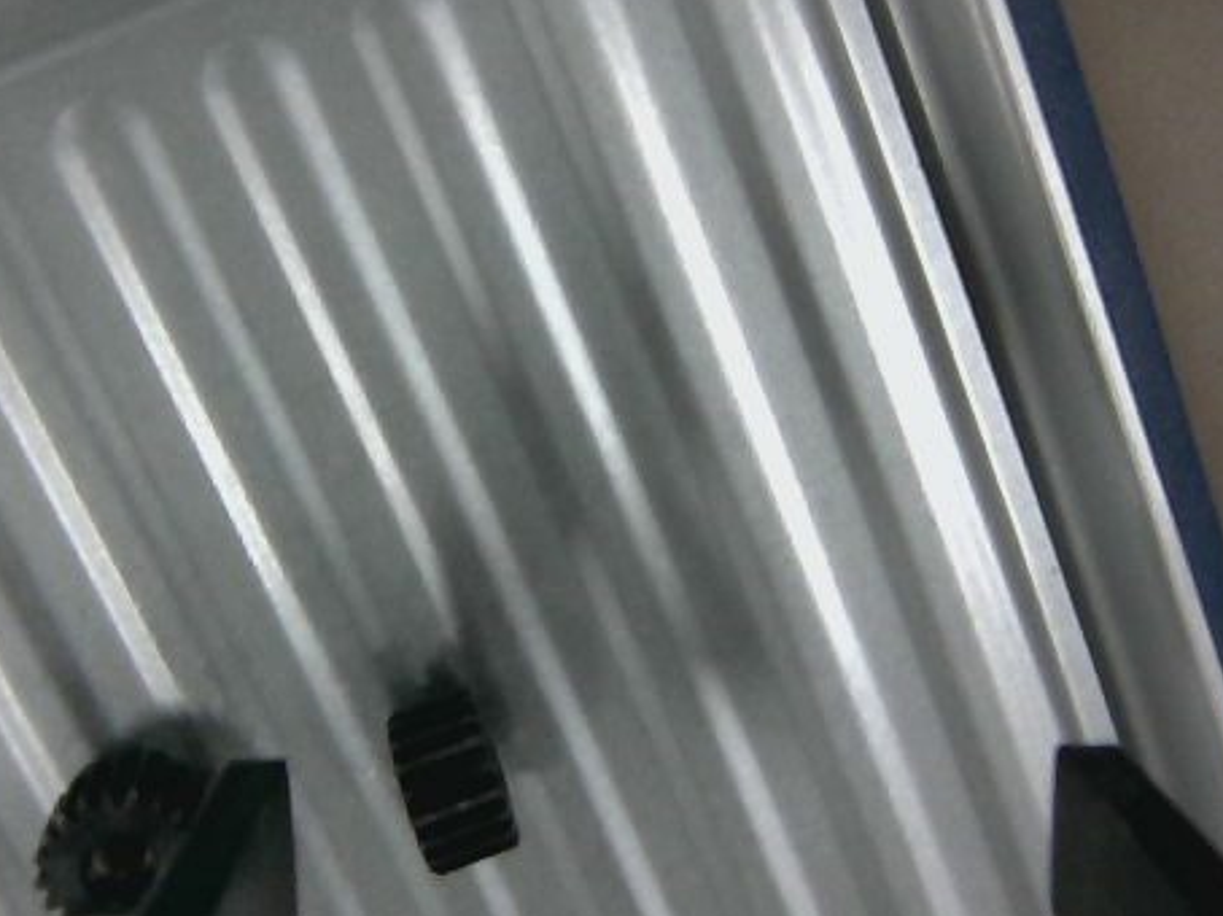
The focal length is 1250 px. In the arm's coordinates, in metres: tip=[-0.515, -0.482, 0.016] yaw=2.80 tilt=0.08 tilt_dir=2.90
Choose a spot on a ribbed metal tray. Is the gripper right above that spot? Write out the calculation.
Ribbed metal tray: pixel (329, 233)
Spot straight below the gripper: (642, 717)
Error right in the picture: about -0.041 m
Error up in the picture: about 0.070 m
Picture right, in the arm's axes = (cos(yaw), sin(yaw)) = (cos(2.80), sin(2.80)) = (-0.942, 0.335)
Picture up, in the arm's axes = (-sin(yaw), cos(yaw)) = (-0.335, -0.942)
Move = error right * picture right + error up * picture up = -0.041 * (-0.942, 0.335) + 0.070 * (-0.335, -0.942) = (0.015, -0.080) m
Target = tip + move = (-0.515, -0.482) + (0.015, -0.080) = (-0.500, -0.562) m
Distance to move = sqrt(0.015^2 + (-0.080)^2) = 0.081 m
Lined up (within 0.02 m)? 0.081 >= 0.02, so no
